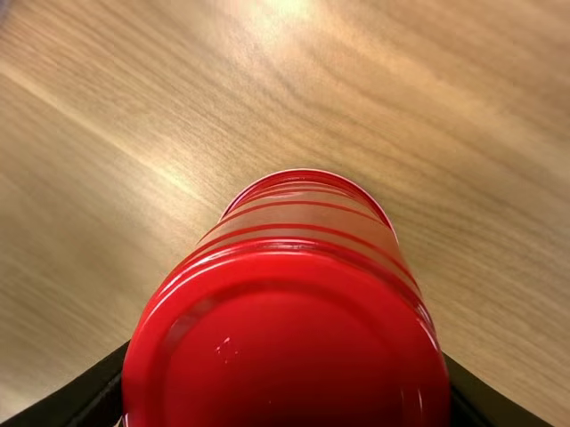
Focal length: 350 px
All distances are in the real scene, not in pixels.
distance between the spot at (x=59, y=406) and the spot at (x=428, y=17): 20 centimetres
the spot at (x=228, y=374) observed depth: 7 centimetres
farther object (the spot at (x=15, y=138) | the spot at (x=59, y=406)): the spot at (x=15, y=138)
